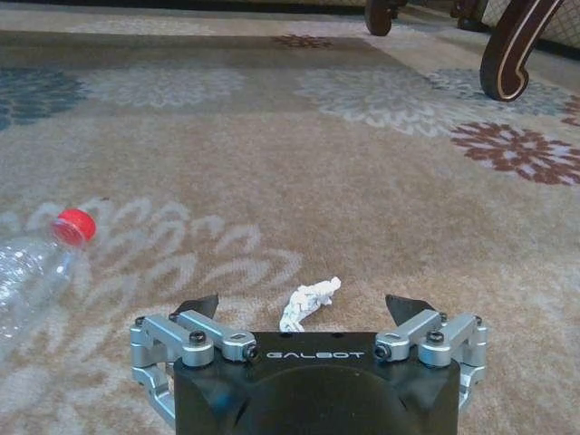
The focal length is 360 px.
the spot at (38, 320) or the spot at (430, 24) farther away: spot at (430, 24)
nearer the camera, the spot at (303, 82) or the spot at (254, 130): spot at (254, 130)
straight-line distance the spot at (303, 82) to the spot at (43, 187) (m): 0.570
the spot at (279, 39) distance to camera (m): 1.153
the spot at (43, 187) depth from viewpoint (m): 0.414
